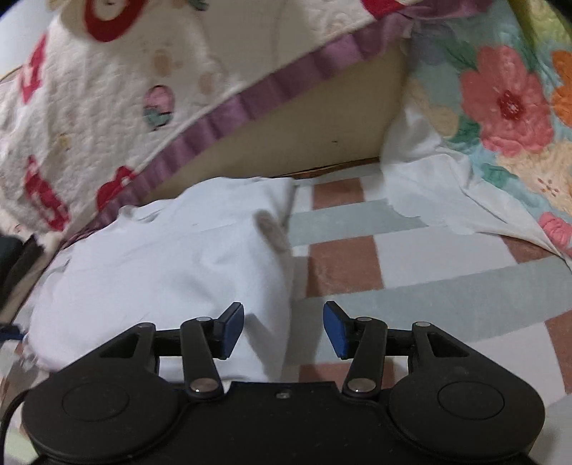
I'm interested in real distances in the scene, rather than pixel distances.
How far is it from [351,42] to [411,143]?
6.35 inches

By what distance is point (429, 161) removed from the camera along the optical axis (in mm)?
309

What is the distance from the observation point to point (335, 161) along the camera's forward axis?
1.324ft

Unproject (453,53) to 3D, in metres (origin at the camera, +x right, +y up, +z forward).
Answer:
(0.214, 0.245, 0.214)

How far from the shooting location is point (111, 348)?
0.070 m

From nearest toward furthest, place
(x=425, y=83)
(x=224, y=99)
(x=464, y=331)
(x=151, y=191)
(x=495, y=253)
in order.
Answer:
(x=464, y=331)
(x=495, y=253)
(x=425, y=83)
(x=224, y=99)
(x=151, y=191)

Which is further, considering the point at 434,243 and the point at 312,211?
the point at 312,211

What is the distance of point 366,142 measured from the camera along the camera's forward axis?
14.64 inches

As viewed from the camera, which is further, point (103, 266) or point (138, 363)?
point (103, 266)

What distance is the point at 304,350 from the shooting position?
0.645 ft

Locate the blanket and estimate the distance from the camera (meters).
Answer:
[447,286], 0.192 meters

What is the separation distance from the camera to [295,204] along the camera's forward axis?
1.165 ft

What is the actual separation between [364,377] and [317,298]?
0.558 feet

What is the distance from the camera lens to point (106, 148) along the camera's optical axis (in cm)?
42.1

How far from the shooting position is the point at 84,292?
34.8 centimetres

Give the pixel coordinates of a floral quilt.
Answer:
(501, 107)

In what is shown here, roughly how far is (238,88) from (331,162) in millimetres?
185

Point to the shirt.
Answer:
(172,265)

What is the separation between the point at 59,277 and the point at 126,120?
40.4 centimetres

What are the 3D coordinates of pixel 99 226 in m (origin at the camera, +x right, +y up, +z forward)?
(-0.474, 0.055, 0.569)
